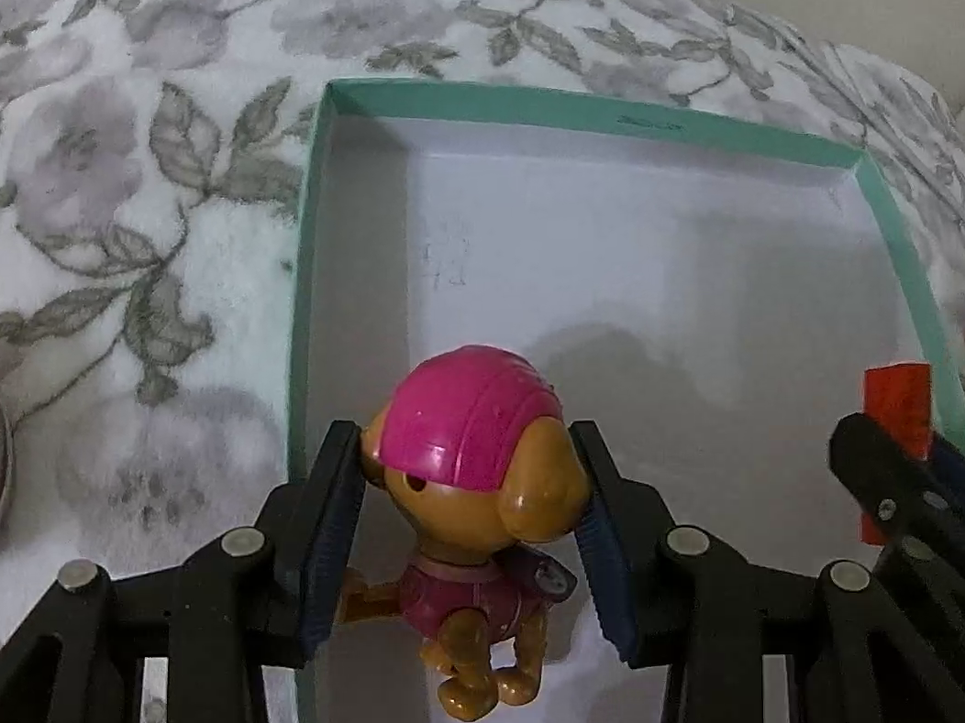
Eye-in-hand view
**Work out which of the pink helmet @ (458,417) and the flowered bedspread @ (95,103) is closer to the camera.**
the pink helmet

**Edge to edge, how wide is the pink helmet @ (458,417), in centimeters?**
2.9 centimeters

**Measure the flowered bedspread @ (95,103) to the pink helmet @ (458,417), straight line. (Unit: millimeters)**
200 millimeters

